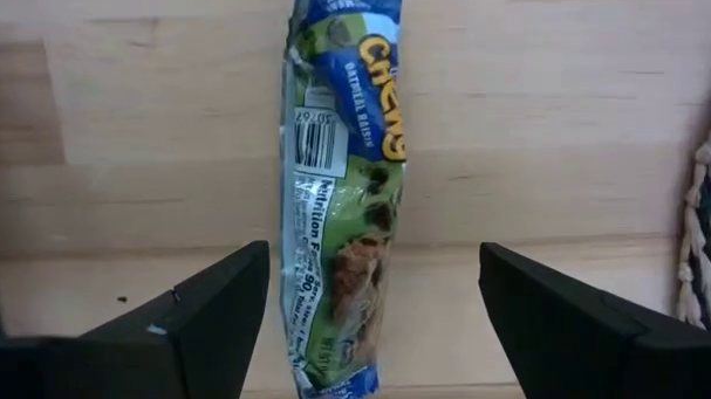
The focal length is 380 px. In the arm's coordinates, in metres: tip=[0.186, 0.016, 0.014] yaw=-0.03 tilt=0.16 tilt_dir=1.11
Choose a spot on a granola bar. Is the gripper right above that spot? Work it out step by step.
Granola bar: at (342, 188)
Going straight down, the gripper lands at: (374, 257)
Error right in the picture ≈ -0.010 m
Error up in the picture ≈ 0.020 m
Picture right, in the arm's axes = (cos(yaw), sin(yaw)) = (cos(-0.03), sin(-0.03)) = (1.000, -0.030)
Picture up, in the arm's axes = (-sin(yaw), cos(yaw)) = (0.030, 1.000)
Move = error right × picture right + error up × picture up = -0.010 × (1.000, -0.030) + 0.020 × (0.030, 1.000) = (-0.009, 0.020) m
Target = tip + move = (0.186, 0.016) + (-0.009, 0.020) = (0.177, 0.036) m
Distance to move = √((-0.009)² + 0.020²) = 0.022 m
Lined up (within 0.02 m)? 0.022 ≥ 0.02, so no
